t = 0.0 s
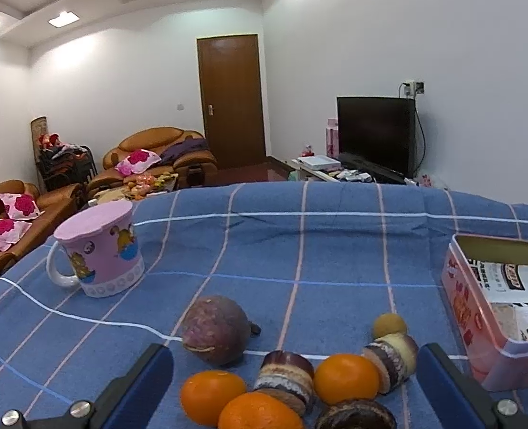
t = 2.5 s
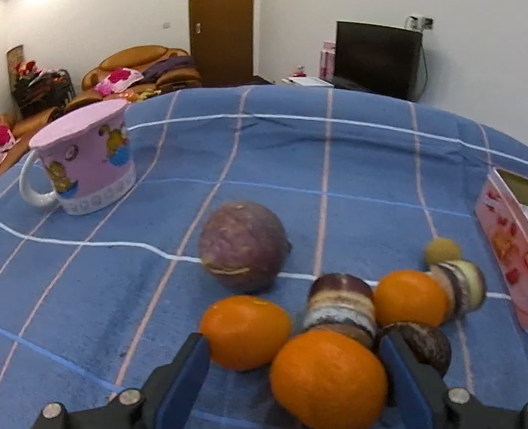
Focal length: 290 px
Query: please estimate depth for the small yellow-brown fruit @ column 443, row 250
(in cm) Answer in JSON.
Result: {"value_cm": 16.1}
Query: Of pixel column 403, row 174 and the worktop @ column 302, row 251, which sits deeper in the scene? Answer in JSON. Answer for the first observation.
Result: {"value": "pixel column 403, row 174"}
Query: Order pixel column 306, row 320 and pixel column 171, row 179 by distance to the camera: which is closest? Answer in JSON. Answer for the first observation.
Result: {"value": "pixel column 306, row 320"}
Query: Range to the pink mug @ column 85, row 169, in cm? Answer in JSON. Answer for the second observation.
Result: {"value_cm": 21.6}
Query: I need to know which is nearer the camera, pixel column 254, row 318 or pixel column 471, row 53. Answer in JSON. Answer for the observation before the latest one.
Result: {"value": "pixel column 254, row 318"}
